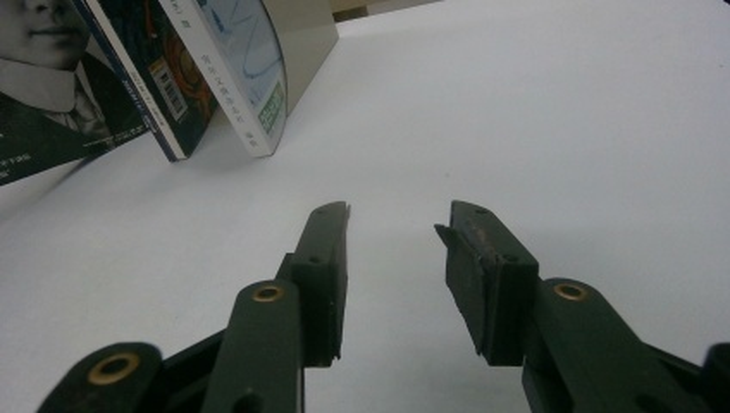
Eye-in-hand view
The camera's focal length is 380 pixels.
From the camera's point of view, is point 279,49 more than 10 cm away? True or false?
true
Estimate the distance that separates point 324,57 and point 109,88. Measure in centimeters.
18.3 cm
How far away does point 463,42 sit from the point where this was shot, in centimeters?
29.1 cm
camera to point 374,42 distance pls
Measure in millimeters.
337 mm
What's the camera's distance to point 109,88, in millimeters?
311 mm
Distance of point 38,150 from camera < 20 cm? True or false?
false
